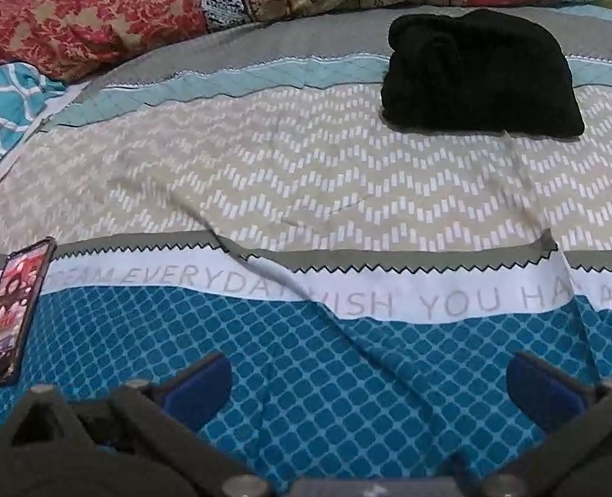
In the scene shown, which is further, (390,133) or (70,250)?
(390,133)

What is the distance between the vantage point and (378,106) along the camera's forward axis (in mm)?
440

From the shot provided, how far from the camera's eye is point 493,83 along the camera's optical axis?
1.171ft

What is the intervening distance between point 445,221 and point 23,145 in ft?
2.05

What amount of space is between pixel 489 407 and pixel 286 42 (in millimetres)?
570

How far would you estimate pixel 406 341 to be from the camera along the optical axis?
253 mm

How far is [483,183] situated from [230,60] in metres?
0.43

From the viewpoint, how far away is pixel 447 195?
0.33 meters

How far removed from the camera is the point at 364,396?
22.5 centimetres

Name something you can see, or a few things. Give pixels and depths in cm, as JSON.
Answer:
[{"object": "patterned bedspread", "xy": [364, 203], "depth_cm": 34.0}, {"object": "black pants", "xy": [482, 76], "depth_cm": 36.8}, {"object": "phone", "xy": [10, 315], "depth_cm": 31.6}]

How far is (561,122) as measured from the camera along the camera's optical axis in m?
0.35

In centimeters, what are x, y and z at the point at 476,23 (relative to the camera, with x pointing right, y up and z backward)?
(16.8, 23.6, -38.6)

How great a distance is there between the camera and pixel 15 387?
0.897ft

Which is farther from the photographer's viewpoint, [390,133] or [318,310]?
[390,133]

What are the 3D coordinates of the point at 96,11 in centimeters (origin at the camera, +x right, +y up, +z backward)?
(-41.6, 44.0, -67.5)

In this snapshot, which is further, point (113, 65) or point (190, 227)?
point (113, 65)

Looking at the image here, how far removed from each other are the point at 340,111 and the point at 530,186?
0.693 ft

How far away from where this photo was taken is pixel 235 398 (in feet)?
0.77
